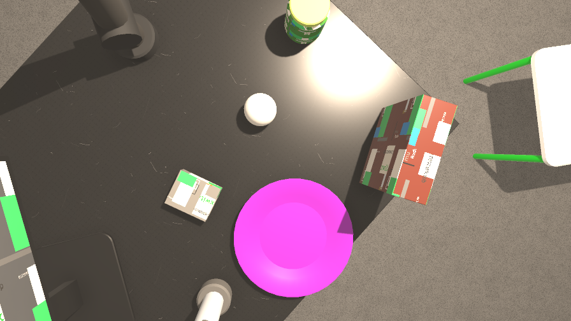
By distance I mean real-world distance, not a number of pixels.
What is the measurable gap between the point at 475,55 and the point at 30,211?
74.27 inches

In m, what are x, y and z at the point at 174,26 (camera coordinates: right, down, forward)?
(-0.231, -0.281, 0.708)

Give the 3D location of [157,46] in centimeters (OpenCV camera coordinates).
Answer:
(-26.5, -23.6, 70.1)

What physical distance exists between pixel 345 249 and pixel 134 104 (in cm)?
54.3

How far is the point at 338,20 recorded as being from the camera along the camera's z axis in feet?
2.390

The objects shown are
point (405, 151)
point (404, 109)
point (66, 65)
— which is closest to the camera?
point (405, 151)

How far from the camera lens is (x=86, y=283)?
708 millimetres

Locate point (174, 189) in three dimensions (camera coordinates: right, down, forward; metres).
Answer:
(-0.227, 0.059, 0.692)

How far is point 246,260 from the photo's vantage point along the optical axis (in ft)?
2.358

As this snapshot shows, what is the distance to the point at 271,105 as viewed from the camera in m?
0.669

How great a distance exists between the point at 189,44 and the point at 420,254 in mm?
1521

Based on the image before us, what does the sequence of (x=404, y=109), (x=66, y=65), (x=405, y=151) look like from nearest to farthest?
(x=405, y=151), (x=404, y=109), (x=66, y=65)

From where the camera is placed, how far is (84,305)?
709 mm

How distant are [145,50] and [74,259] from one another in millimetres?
455

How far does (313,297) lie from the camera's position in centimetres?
169.0

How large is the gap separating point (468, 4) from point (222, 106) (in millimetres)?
1564

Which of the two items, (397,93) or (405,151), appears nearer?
(405,151)

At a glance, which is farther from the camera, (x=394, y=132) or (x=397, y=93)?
(x=397, y=93)

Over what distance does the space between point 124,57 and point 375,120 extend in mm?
536

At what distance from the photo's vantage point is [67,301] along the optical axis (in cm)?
66.3

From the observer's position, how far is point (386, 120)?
689mm

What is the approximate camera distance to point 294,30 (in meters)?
0.660
